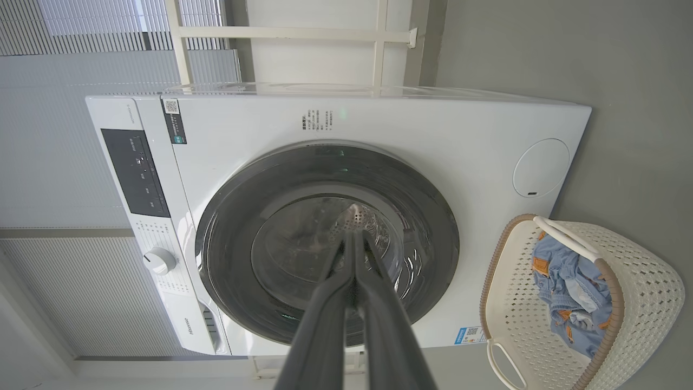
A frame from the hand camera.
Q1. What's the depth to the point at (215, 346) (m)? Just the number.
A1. 0.610

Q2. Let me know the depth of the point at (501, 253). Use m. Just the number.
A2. 0.495

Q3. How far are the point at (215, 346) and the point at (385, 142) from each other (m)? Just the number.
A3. 0.593

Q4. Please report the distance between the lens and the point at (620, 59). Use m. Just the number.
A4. 0.387

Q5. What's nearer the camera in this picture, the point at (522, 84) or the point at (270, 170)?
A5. point at (270, 170)

